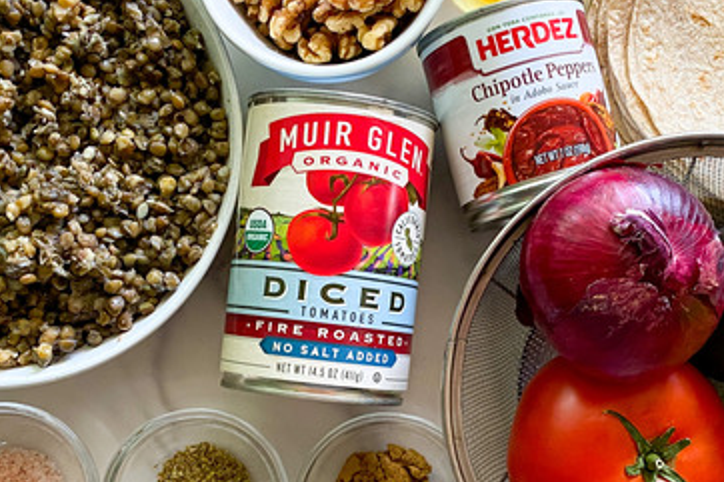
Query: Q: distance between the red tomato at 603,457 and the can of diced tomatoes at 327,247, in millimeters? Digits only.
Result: 125
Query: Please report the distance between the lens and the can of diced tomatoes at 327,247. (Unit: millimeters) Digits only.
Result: 560
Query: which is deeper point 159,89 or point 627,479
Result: point 159,89
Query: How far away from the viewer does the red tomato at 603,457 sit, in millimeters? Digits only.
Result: 520
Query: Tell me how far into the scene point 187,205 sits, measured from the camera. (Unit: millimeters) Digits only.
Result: 587
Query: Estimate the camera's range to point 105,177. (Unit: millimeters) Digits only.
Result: 581
